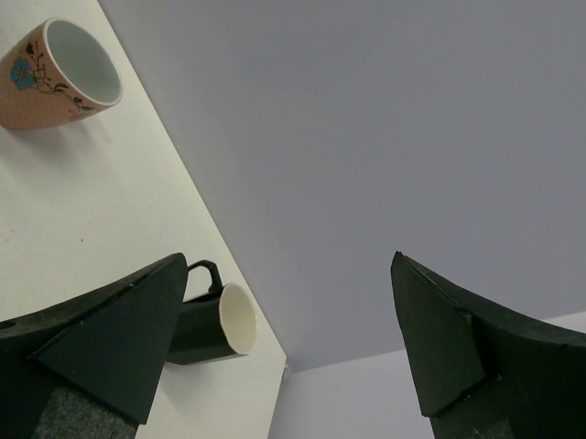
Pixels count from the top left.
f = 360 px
Q: Sweeping right in the camera image, does the gripper travel toward or away from the black mug?
A: Away from
Q: If pixel rows were numbered from the bottom of the photo upward, which of the black mug or the cup would sit on a higher-numbered row?
A: The cup
Q: If the cup were turned to face toward the black mug, which way would it face in the image, right or left?
A: Right
Q: Scanning the camera image from right to left, does the cup show up earlier than the gripper?
A: No
